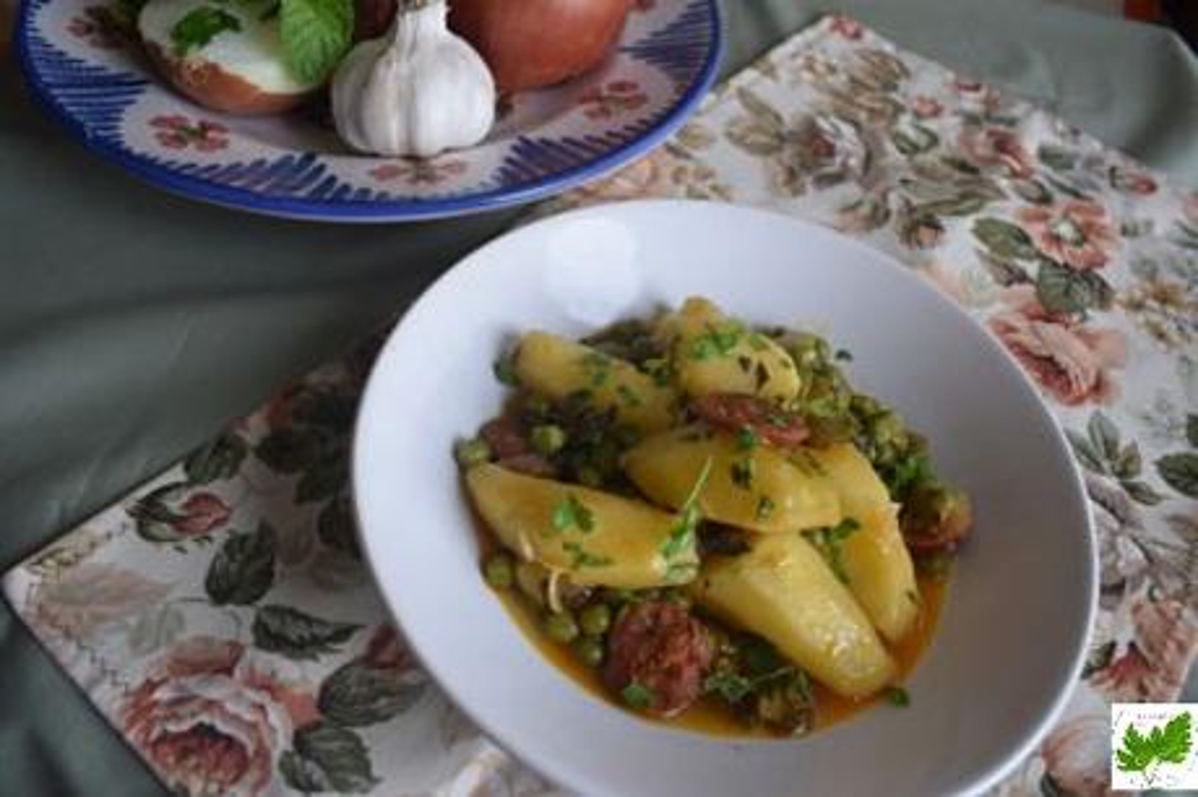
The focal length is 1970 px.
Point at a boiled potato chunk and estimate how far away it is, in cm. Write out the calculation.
Location: (582, 530)
Edges: (467, 485), (696, 569)
Apparent size = sqrt((696 - 467)**2 + (569 - 485)**2) = 244 px
Actual size ~ 7.1 cm
Distance = focal length * actual size / apparent size = 1970 * 7.1 / 244 = 57.3 cm
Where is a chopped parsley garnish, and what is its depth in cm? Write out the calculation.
Location: (686, 519)
Edges: (670, 558), (709, 457)
Apparent size = sqrt((709 - 670)**2 + (558 - 457)**2) = 108 px
Actual size ~ 3.1 cm
Distance = focal length * actual size / apparent size = 1970 * 3.1 / 108 = 56.5 cm
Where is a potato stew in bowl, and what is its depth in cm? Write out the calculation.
Location: (712, 522)
Edges: (488, 423), (936, 621)
Apparent size = sqrt((936 - 488)**2 + (621 - 423)**2) = 490 px
Actual size ~ 14.4 cm
Distance = focal length * actual size / apparent size = 1970 * 14.4 / 490 = 57.9 cm
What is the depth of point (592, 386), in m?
0.63
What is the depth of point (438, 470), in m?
0.60
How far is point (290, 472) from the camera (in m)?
0.63
